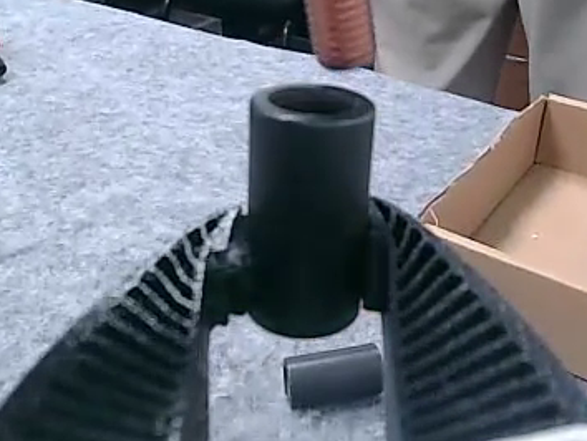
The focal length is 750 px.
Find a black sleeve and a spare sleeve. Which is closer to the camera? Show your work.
Black sleeve: pixel (310, 208), depth ≈ 12.0 cm
Spare sleeve: pixel (332, 375), depth ≈ 26.0 cm
Comparison: 12.0 < 26.0
Answer: black sleeve
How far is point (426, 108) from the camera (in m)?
0.47
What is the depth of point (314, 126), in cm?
11.7
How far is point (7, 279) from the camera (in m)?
0.33
